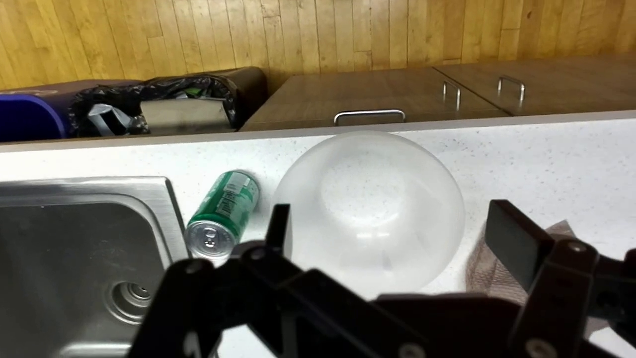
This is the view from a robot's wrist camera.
Prompt: camera to the tabletop located at x=536, y=164 distance pls
Round it.
Response: 43 centimeters

Prompt: Guess how far the spot at pixel x=217, y=122 is from the lens. Round it.
Response: 84 centimeters

Prompt: Where along the depth axis is the spot at pixel x=566, y=265, counting from the camera? Round it.
Response: 10 centimeters

Prompt: Which one is closer to the lens, the spot at pixel x=533, y=78 or the spot at pixel x=456, y=175, in this image?
Response: the spot at pixel x=456, y=175

Prompt: What's the distance from my viewpoint to the spot at pixel x=326, y=270? Round it.
Response: 43 centimeters

